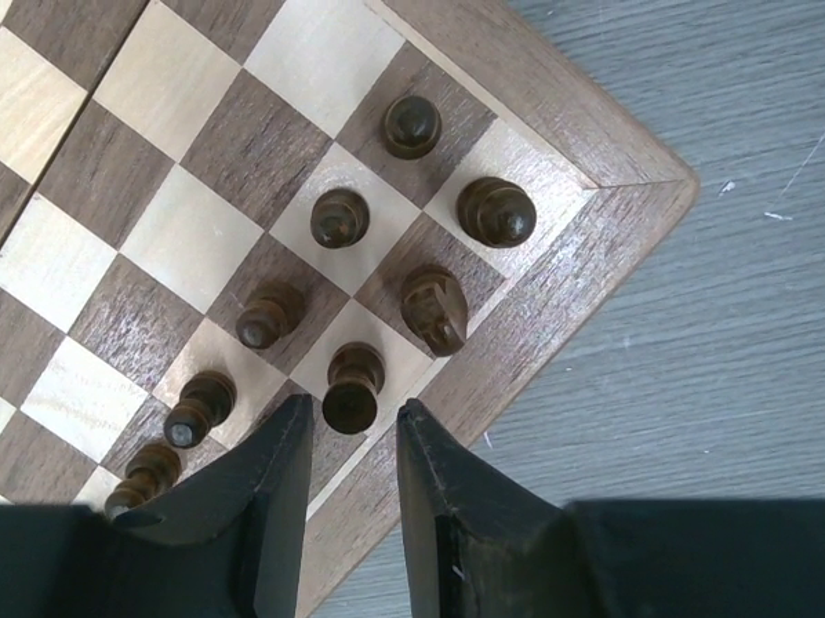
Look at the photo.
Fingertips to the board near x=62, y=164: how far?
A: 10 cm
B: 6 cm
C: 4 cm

A

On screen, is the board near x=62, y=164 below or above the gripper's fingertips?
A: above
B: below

A

